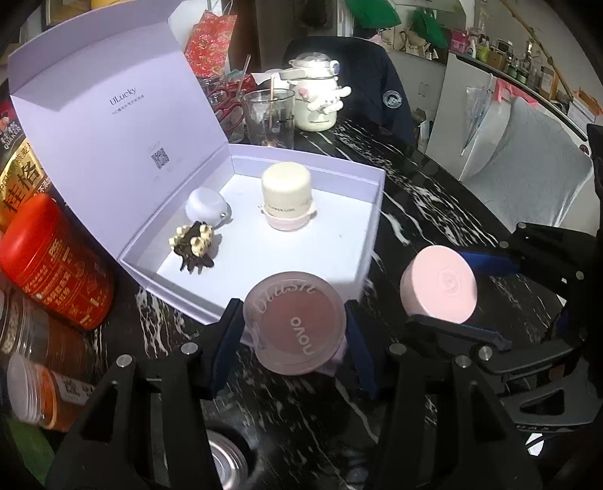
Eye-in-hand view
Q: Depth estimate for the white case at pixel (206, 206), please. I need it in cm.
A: 25
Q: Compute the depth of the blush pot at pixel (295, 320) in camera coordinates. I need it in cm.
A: 11
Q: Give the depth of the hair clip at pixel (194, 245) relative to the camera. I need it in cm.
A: 21
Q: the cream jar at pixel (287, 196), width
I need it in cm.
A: 5
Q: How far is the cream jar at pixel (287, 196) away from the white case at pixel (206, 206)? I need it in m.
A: 0.09
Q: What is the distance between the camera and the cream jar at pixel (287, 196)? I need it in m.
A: 0.23
